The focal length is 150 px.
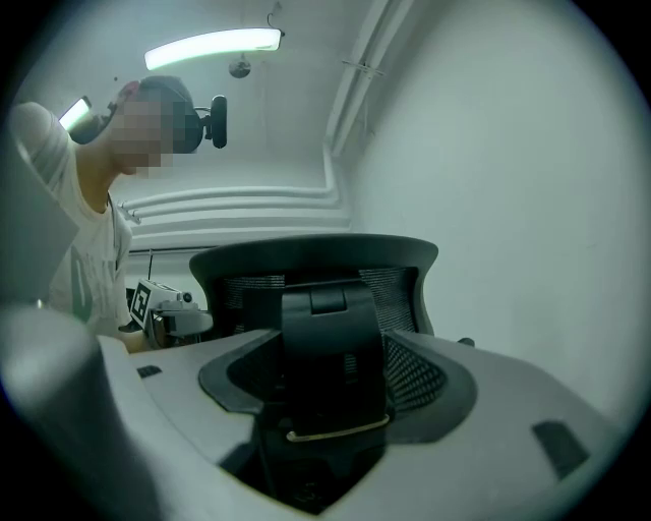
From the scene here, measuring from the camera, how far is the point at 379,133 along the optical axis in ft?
4.189

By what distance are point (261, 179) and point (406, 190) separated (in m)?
1.725

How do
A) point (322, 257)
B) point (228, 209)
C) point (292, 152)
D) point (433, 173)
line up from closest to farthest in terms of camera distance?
point (322, 257), point (433, 173), point (228, 209), point (292, 152)

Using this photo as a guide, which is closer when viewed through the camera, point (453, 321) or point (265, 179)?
point (453, 321)

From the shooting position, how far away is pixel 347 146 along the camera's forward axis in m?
1.816

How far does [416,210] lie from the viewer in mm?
991

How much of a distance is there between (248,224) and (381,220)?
56.87 inches

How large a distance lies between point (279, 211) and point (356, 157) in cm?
121.7

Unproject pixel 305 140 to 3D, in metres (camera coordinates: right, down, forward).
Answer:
(-0.323, -1.692, 1.902)

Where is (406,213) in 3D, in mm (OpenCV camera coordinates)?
(607, -346, 1093)

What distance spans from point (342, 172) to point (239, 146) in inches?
61.32

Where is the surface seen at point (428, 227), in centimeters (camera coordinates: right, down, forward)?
(66.3, -20.0, 89.9)

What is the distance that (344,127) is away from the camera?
136.1 centimetres

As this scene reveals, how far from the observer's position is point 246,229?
1621mm

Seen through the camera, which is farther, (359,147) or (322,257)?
(359,147)

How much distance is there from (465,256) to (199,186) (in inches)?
107.90

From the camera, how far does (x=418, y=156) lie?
889mm

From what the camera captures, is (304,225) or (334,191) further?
(304,225)

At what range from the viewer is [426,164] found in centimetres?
83.8

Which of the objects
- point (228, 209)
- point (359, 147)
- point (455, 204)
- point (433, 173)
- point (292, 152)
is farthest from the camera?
point (292, 152)

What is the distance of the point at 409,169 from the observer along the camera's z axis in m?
1.002

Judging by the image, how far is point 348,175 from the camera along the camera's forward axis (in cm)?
197.8

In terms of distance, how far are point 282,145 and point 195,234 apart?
5.526 ft
